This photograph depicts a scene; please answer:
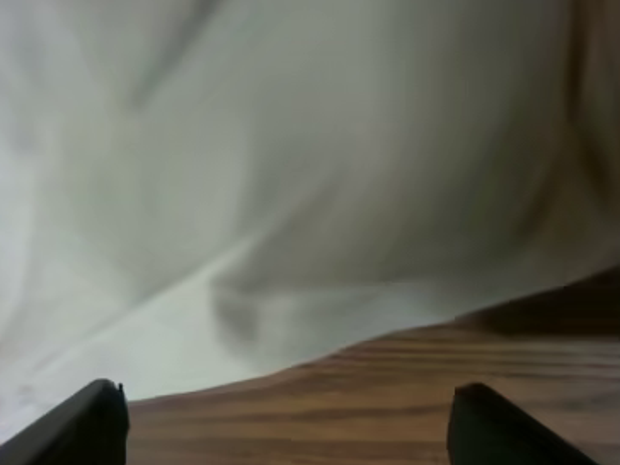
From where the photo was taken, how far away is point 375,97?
0.298 feet

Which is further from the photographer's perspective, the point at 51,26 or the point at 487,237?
the point at 51,26

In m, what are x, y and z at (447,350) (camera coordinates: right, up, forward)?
(0.028, -0.024, 0.117)

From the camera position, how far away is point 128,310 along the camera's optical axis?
0.19 metres

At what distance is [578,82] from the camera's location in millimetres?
73

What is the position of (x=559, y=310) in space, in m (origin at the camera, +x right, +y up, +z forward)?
(0.042, -0.013, 0.096)

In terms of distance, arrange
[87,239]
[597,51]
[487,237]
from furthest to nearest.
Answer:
[87,239] > [487,237] > [597,51]

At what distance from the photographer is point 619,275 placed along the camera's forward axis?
86mm

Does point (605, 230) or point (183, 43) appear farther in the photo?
point (183, 43)

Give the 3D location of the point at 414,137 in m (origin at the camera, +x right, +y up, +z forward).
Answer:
(0.017, 0.016, 0.091)

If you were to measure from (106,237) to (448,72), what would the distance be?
4.95 inches

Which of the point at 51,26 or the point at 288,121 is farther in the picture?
the point at 51,26

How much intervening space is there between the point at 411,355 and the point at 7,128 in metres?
0.13

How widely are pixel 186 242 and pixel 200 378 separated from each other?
66 mm

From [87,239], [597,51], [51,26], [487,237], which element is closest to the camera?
[597,51]

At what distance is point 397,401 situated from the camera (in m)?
0.14

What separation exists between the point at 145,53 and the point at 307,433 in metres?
0.12

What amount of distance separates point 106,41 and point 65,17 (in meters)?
0.01

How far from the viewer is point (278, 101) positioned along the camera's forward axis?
0.335ft

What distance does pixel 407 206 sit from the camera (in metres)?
0.10

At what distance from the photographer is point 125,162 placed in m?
0.14

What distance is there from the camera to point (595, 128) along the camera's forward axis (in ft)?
0.25
